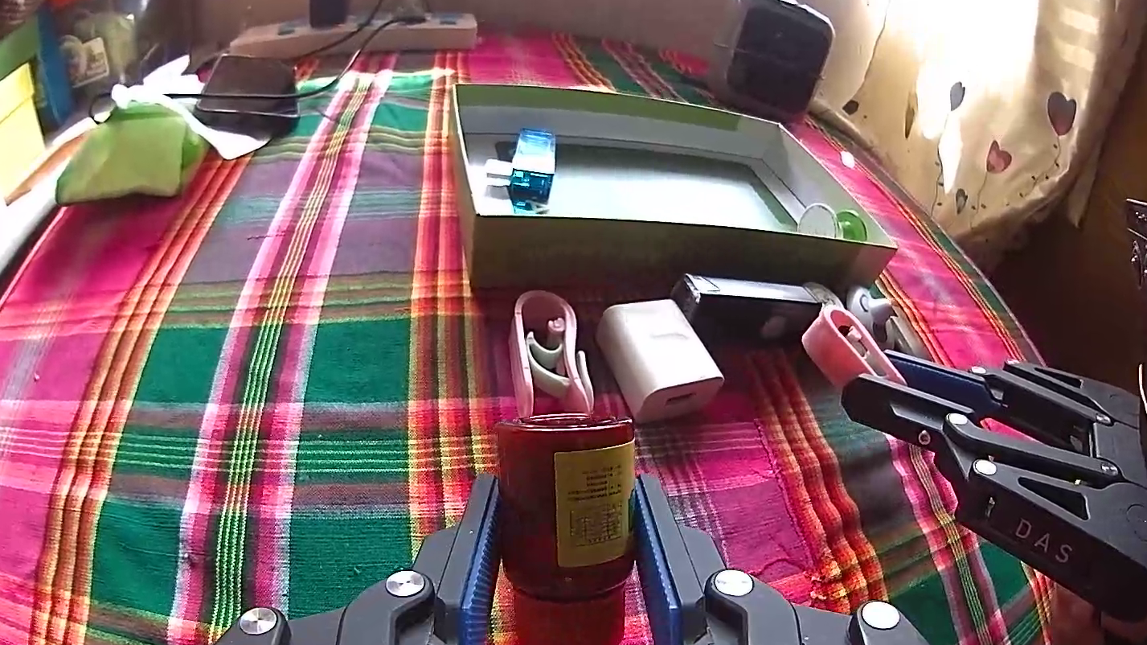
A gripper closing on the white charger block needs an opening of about thirty-four millimetres.
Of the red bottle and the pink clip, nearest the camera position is the red bottle.
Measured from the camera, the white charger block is one hundred sixty-three millimetres away.
